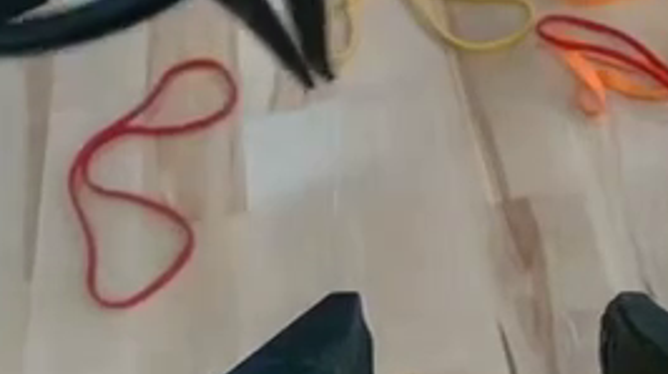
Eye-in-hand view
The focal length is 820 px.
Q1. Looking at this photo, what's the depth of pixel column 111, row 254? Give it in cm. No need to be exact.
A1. 33 cm

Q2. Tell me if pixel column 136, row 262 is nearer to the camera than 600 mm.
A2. yes

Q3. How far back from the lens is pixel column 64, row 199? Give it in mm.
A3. 354 mm

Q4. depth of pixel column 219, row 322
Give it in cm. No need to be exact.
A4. 31 cm

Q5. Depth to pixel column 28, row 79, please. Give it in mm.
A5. 397 mm

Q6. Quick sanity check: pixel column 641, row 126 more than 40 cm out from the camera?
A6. no

